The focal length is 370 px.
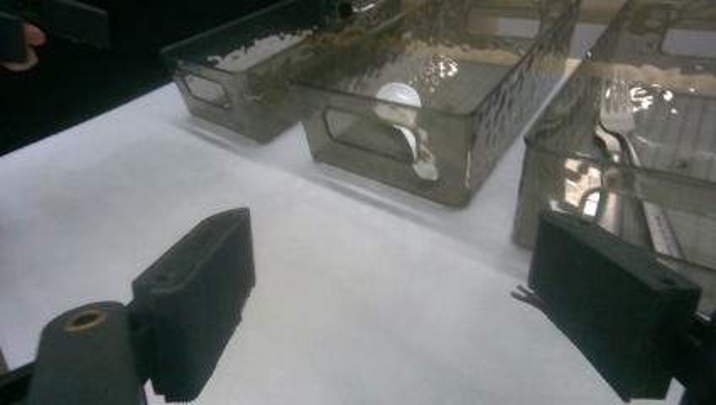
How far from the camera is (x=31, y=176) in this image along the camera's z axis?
387 millimetres

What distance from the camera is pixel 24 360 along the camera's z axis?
222mm

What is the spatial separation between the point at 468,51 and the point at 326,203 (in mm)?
290

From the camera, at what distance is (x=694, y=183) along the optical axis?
0.486 feet

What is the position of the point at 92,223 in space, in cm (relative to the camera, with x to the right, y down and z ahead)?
(-22.8, 1.8, 31.3)

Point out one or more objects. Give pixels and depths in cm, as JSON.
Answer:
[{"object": "spoon", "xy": [402, 105], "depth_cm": 23.2}, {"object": "fork", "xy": [622, 118], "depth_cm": 31.0}]

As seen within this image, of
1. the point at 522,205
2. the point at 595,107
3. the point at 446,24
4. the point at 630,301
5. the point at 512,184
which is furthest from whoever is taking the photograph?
the point at 446,24

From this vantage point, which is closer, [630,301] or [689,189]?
[630,301]

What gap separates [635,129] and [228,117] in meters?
0.374

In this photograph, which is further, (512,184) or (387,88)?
(387,88)

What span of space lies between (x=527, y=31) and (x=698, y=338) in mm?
413

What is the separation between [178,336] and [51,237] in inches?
13.04

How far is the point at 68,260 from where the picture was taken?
282 mm

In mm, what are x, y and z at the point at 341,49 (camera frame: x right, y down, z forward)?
(-14, -136, 325)

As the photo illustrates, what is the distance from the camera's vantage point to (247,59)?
18.95 inches

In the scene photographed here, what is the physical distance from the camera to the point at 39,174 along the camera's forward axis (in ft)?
1.270

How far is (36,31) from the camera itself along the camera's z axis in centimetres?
25.4

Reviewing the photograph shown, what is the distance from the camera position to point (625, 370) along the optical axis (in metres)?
0.069
